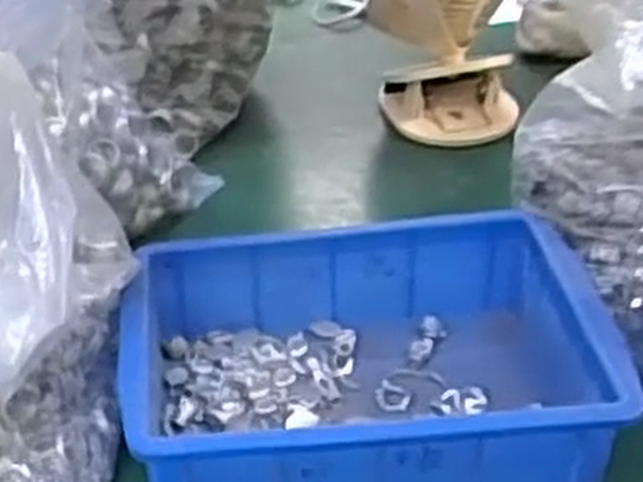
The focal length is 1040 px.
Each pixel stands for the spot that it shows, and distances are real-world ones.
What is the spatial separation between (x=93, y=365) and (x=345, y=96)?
46.1 cm

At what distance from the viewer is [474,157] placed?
85.0 cm

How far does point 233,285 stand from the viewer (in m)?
0.626

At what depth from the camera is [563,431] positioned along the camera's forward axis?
502 millimetres

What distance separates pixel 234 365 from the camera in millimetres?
612

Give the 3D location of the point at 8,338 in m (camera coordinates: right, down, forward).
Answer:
(-0.142, 0.044, 0.455)

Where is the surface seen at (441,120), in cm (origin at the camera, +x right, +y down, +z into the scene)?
(8.9, -9.2, 85.3)

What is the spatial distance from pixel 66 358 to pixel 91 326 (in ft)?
0.072

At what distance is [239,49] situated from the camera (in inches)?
33.73

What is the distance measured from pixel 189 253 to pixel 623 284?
244 millimetres

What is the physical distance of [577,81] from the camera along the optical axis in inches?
25.57

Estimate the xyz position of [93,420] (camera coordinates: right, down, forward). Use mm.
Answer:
(-125, 99, 553)

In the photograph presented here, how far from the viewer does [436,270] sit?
63.9cm

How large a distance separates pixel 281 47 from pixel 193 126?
0.653 feet

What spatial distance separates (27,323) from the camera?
0.461 meters

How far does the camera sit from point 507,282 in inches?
25.08
